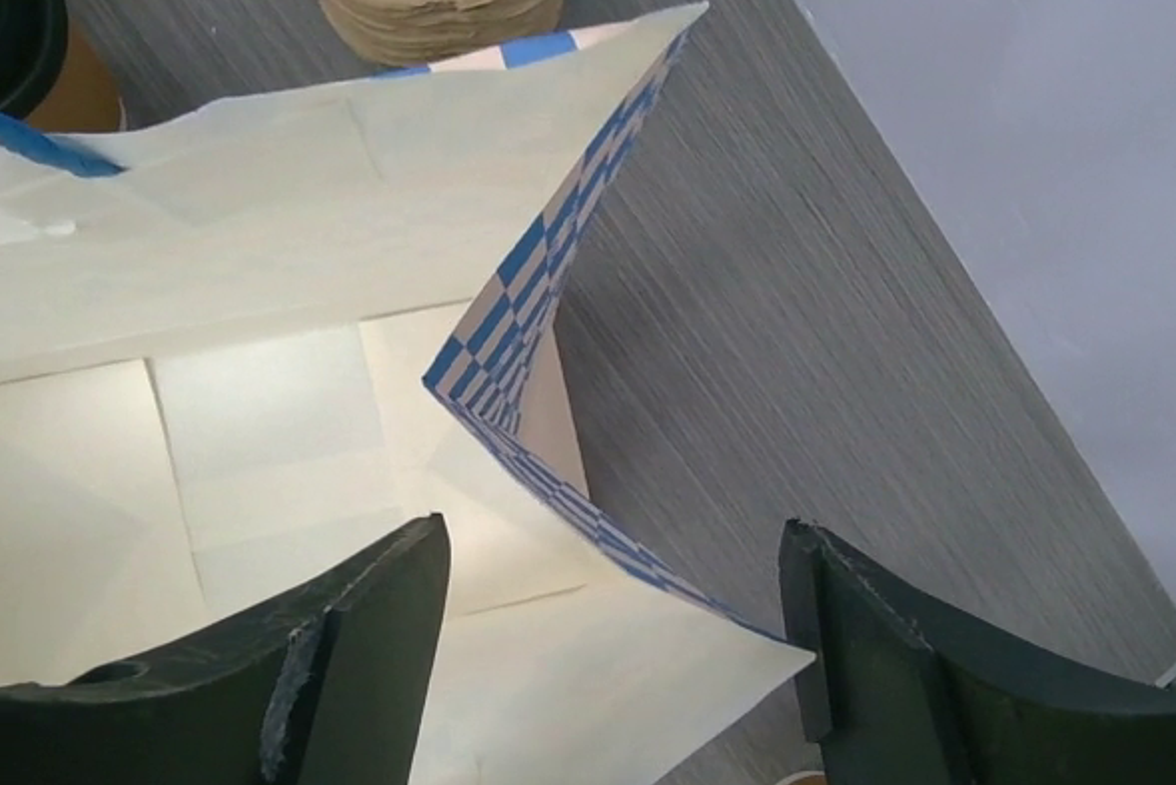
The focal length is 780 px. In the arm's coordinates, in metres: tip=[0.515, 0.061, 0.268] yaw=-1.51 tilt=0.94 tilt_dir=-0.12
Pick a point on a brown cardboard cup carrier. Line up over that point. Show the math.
Brown cardboard cup carrier: at (398, 16)
Where the gripper would land: (505, 507)
Gap right in the image: about -0.052 m
Gap up in the image: about 0.194 m
Image right, in the arm's axes = (cos(yaw), sin(yaw)) = (cos(-1.51), sin(-1.51)) = (0.061, -0.998)
Image up, in the arm's axes = (-sin(yaw), cos(yaw)) = (0.998, 0.061)
Move = gap right * image right + gap up * image up = -0.052 * (0.061, -0.998) + 0.194 * (0.998, 0.061) = (0.190, 0.064) m
Target = tip + move = (0.515, 0.061) + (0.190, 0.064) = (0.705, 0.125) m
Length of the move = sqrt(0.190^2 + 0.064^2) = 0.200 m
Lined up before the move (within 0.02 m)? 0.200 >= 0.02, so no
